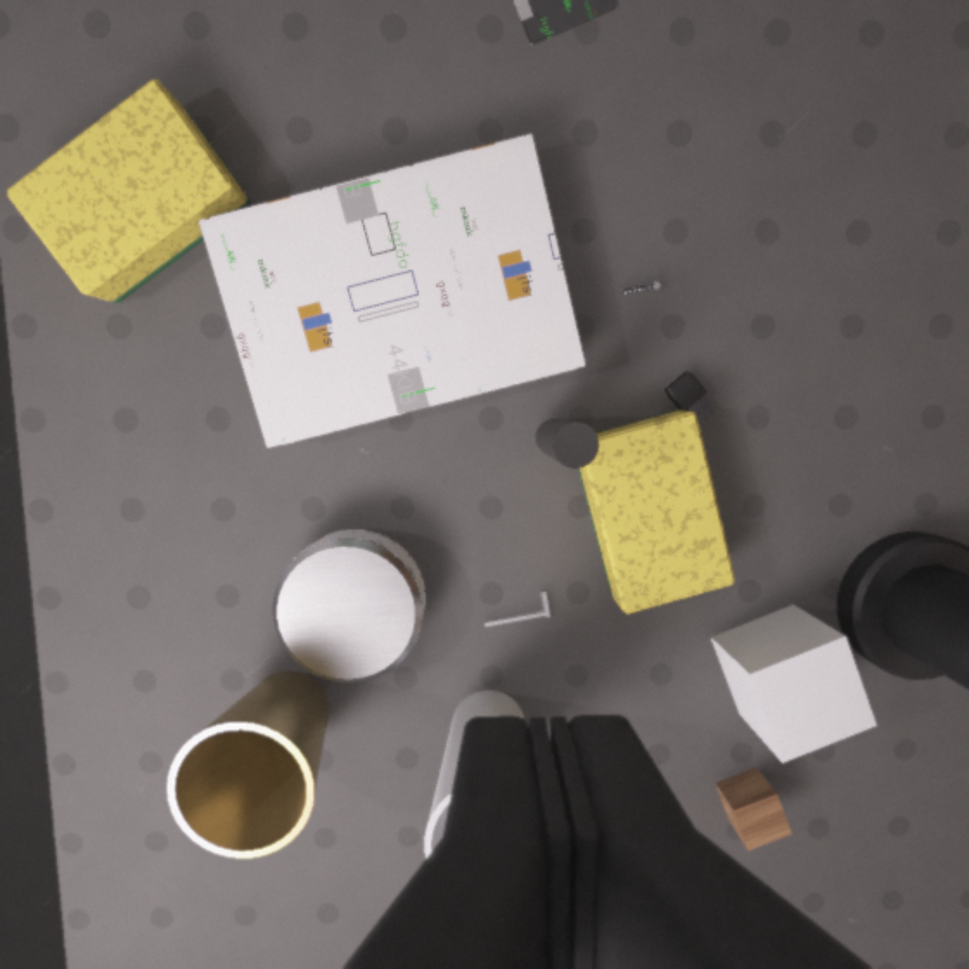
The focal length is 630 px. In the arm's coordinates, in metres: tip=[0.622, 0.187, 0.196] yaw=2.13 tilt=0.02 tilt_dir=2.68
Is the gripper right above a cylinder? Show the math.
Cylinder: pixel (568, 442)
Where the gripper would land: (487, 500)
Offset right in the image ≈ 0.035 m
Offset up in the image ≈ 0.039 m
Image right, in the arm's axes = (cos(yaw), sin(yaw)) = (cos(2.13), sin(2.13)) = (-0.531, 0.848)
Image up, in the arm's axes = (-sin(yaw), cos(yaw)) = (-0.848, -0.531)
Move = offset right × image right + offset up × image up = 0.035 × (-0.531, 0.848) + 0.039 × (-0.848, -0.531) = (-0.052, 0.009) m
New position = tip + move = (0.622, 0.187) + (-0.052, 0.009) = (0.570, 0.196) m
Length of the move = √((-0.052)² + 0.009²) = 0.053 m
Lined up (within 0.02 m)? 0.053 ≥ 0.02, so no
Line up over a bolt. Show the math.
Bolt: pixel (641, 288)
Where the gripper would land: (487, 500)
Offset right in the image ≈ 0.090 m
Offset up in the image ≈ 0.124 m
Image right, in the arm's axes = (cos(yaw), sin(yaw)) = (cos(2.13), sin(2.13)) = (-0.531, 0.848)
Image up, in the arm's axes = (-sin(yaw), cos(yaw)) = (-0.848, -0.531)
Move = offset right × image right + offset up × image up = 0.090 × (-0.531, 0.848) + 0.124 × (-0.848, -0.531) = (-0.153, 0.010) m
New position = tip + move = (0.622, 0.187) + (-0.153, 0.010) = (0.469, 0.197) m
Length of the move = √((-0.153)² + 0.010²) = 0.153 m
Already lined up (within 0.02 m)? 0.153 ≥ 0.02, so no
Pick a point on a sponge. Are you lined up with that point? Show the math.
Sponge: pixel (656, 513)
Where the gripper would land: (487, 500)
Offset right in the image ≈ 0.094 m
Offset up in the image ≈ -0.003 m
Image right, in the arm's axes = (cos(yaw), sin(yaw)) = (cos(2.13), sin(2.13)) = (-0.531, 0.848)
Image up, in the arm's axes = (-sin(yaw), cos(yaw)) = (-0.848, -0.531)
Move = offset right × image right + offset up × image up = 0.094 × (-0.531, 0.848) + (-0.003) × (-0.848, -0.531) = (-0.047, 0.081) m
New position = tip + move = (0.622, 0.187) + (-0.047, 0.081) = (0.575, 0.268) m
Length of the move = √((-0.047)² + 0.081²) = 0.094 m
Lined up (within 0.02 m)? 0.094 ≥ 0.02, so no
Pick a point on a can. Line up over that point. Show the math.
Can: pixel (350, 606)
Where the gripper would land: (487, 500)
Offset right in the image ≈ -0.079 m
Offset up in the image ≈ -0.054 m
Image right, in the arm's axes = (cos(yaw), sin(yaw)) = (cos(2.13), sin(2.13)) = (-0.531, 0.848)
Image up, in the arm's axes = (-sin(yaw), cos(yaw)) = (-0.848, -0.531)
Move = offset right × image right + offset up × image up = -0.079 × (-0.531, 0.848) + (-0.054) × (-0.848, -0.531) = (0.088, -0.038) m
New position = tip + move = (0.622, 0.187) + (0.088, -0.038) = (0.710, 0.149) m
Length of the move = √(0.088² + (-0.038)²) = 0.096 m
Already lined up (within 0.02 m)? 0.096 ≥ 0.02, so no
